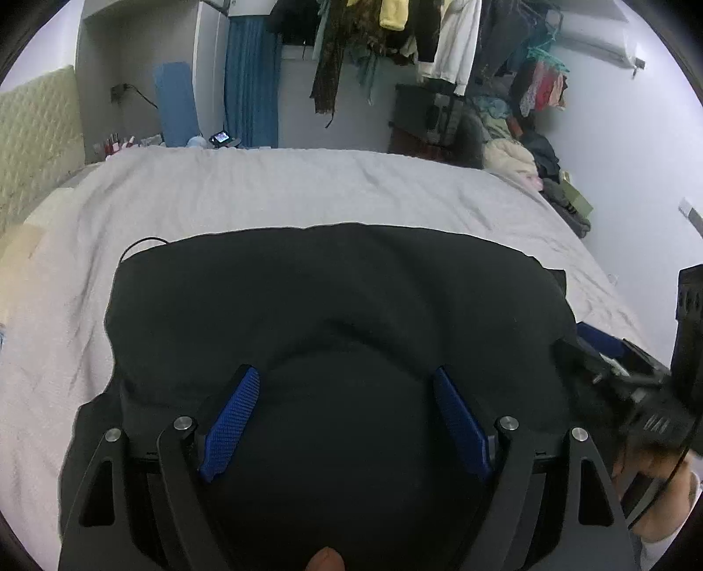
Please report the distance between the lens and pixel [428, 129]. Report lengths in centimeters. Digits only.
160
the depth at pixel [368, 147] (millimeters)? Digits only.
2213
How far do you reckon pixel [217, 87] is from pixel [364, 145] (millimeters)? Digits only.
1396
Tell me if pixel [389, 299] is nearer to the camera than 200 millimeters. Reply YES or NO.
YES
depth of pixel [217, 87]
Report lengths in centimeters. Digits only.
122
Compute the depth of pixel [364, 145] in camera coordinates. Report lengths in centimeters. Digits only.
219
